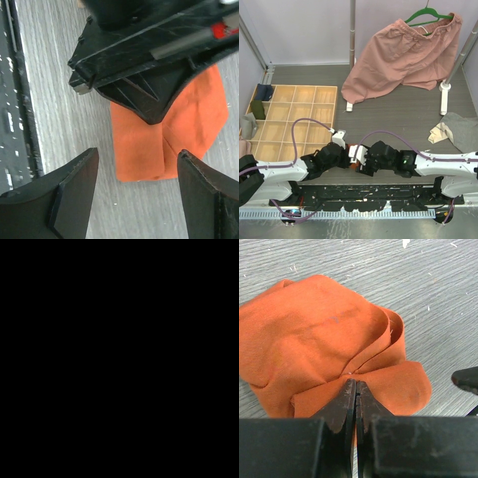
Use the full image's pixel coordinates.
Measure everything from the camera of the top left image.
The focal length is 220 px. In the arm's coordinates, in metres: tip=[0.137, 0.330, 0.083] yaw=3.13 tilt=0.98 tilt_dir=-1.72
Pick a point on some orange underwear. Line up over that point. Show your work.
Orange underwear: at (193, 116)
Going straight down, the gripper lands at: (126, 152)
Offset right in the image ≈ 0.070 m
Offset up in the image ≈ 0.035 m
Image right, in the arm's axes = (cos(yaw), sin(yaw)) = (cos(3.13), sin(3.13)) = (-1.000, 0.012)
Image up, in the arm's axes = (-sin(yaw), cos(yaw)) = (-0.012, -1.000)
Move = offset right × image right + offset up × image up = 0.070 × (-1.000, 0.012) + 0.035 × (-0.012, -1.000) = (-0.070, -0.034) m
New position = tip + move = (0.137, 0.330) + (-0.070, -0.034) = (0.067, 0.296) m
Length of the move = √((-0.070)² + (-0.034)²) = 0.078 m
Lined up already (within 0.02 m)? 0.078 ≥ 0.02, so no
